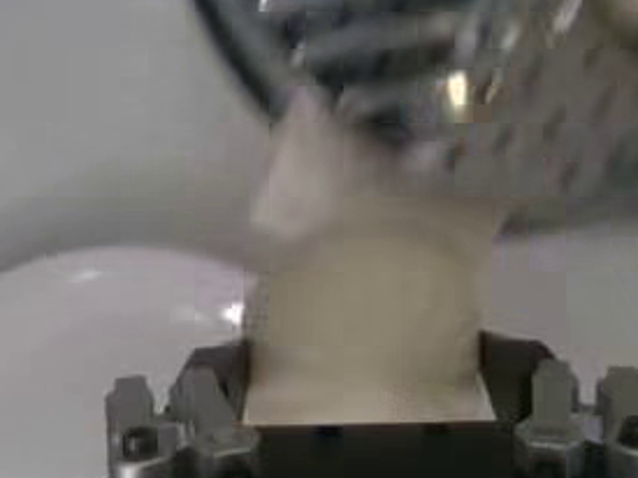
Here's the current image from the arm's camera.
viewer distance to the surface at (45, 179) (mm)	438
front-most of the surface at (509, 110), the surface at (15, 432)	surface at (509, 110)
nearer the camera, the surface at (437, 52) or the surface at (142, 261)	surface at (437, 52)
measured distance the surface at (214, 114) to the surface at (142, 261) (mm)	96
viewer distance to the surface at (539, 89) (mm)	332
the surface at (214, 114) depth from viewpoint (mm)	451
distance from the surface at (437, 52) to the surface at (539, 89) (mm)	50
